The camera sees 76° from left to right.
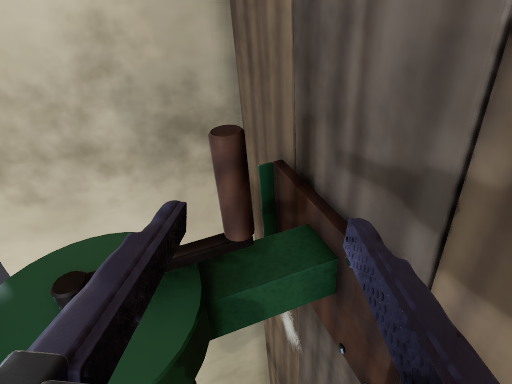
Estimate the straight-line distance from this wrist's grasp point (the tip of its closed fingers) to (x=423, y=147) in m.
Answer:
0.11

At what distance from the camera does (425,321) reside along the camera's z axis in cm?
9.5

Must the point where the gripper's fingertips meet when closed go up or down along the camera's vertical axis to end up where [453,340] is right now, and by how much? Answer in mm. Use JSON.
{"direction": "down", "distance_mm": 23}

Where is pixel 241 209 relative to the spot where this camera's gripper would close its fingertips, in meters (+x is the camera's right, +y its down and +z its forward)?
(-0.017, -0.003, 0.095)

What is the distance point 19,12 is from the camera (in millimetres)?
418

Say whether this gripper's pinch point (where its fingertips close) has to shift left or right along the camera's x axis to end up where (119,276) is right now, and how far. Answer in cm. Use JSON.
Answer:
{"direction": "left", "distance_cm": 4.7}

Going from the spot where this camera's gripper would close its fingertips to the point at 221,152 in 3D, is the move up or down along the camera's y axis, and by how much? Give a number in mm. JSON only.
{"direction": "up", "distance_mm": 45}

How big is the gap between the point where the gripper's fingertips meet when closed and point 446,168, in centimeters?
10.9

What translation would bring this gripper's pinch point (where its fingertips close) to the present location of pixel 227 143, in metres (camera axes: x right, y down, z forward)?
(-0.025, -0.051, 0.063)

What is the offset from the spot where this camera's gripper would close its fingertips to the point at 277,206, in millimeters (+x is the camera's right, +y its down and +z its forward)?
(24, 3, 281)

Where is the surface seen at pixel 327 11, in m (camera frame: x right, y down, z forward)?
(0.055, -0.140, 0.254)

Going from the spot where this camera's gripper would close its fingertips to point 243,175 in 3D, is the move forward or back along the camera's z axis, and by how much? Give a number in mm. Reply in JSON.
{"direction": "forward", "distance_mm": 82}

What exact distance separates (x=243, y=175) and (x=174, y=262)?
0.09 metres

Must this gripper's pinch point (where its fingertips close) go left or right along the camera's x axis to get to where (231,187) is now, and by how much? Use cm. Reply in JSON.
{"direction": "left", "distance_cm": 2.4}

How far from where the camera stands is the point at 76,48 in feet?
1.50

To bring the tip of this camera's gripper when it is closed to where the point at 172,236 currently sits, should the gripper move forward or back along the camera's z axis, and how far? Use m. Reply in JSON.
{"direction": "back", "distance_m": 0.026}

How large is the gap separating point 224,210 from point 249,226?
2.7cm

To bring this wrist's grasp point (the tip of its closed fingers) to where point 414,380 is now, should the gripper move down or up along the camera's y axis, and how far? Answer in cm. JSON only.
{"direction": "down", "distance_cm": 3.4}

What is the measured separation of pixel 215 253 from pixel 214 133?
105mm

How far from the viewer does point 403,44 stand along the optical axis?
0.632ft
